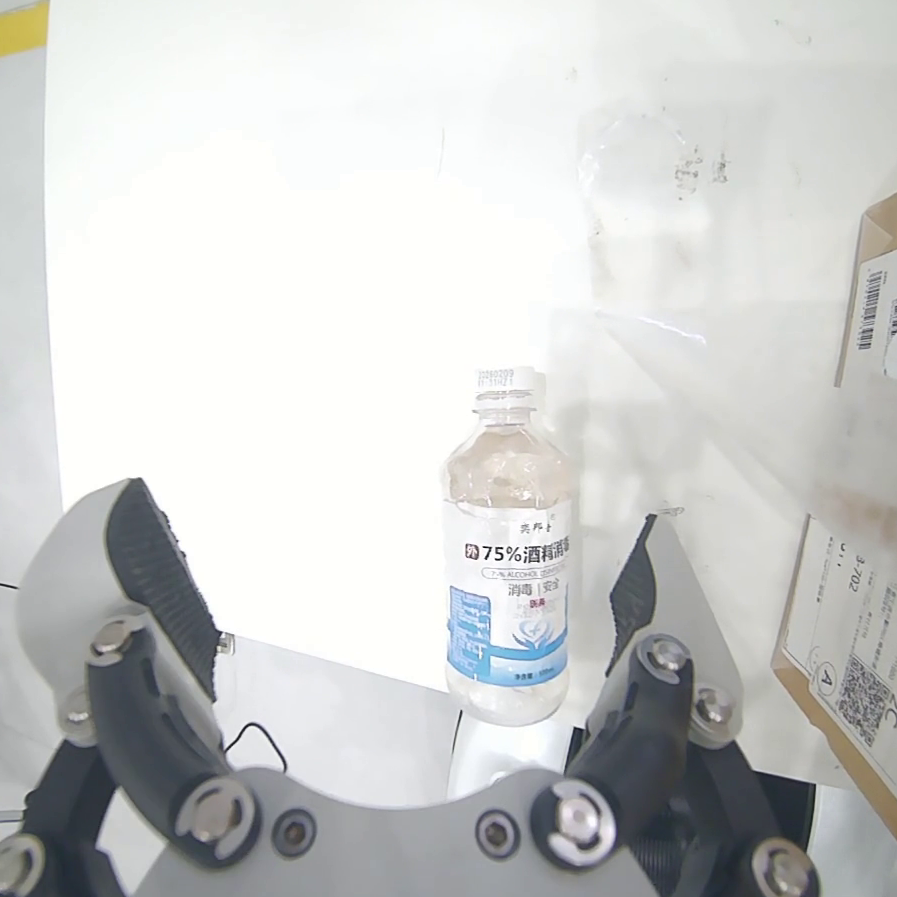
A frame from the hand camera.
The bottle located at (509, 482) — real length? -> around 175 mm
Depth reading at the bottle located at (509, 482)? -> around 219 mm
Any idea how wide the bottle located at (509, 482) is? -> around 60 mm
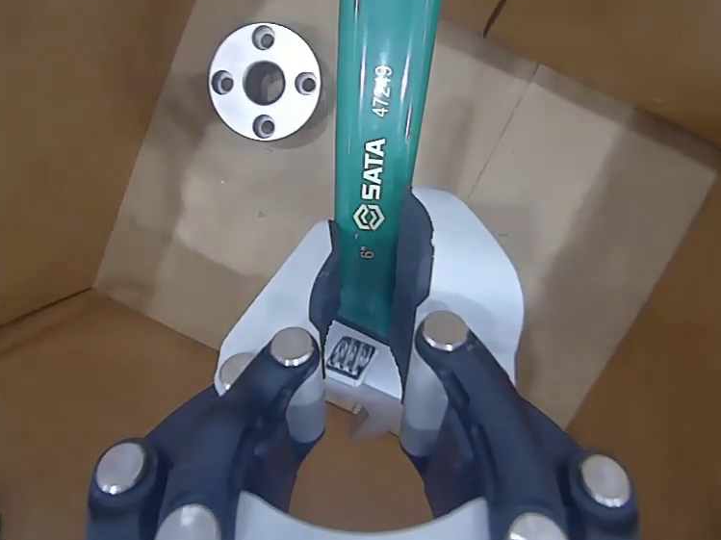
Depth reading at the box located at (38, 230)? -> around 216 mm
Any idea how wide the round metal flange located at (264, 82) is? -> around 56 mm
